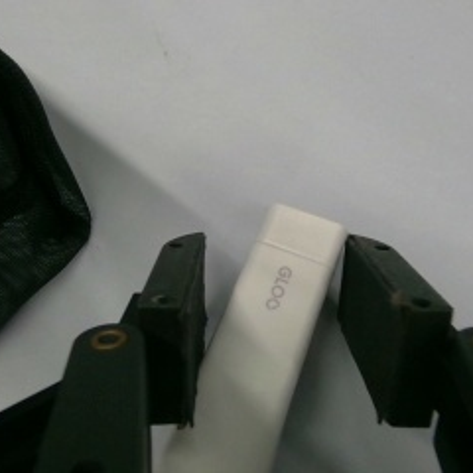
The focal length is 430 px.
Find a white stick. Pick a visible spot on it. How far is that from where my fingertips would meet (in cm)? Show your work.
Where the fingertips would meet: pixel (265, 269), depth ~ 11.2 cm
White stick: pixel (278, 306), depth ~ 8.3 cm
Forward = object depth - fingertip depth = 8.3 - 11.2 = -2.9 cm
Right of the fingertips ~ 0.0 cm
Down from the fingertips ~ 0.5 cm
Straight-line distance = sqrt(forward**2 + right**2 + down**2) = sqrt((-2.9)**2 + 0.0**2 + 0.5**2) = 2.9 cm
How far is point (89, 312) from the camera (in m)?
0.112
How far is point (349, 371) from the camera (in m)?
0.104
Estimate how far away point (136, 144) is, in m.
0.134
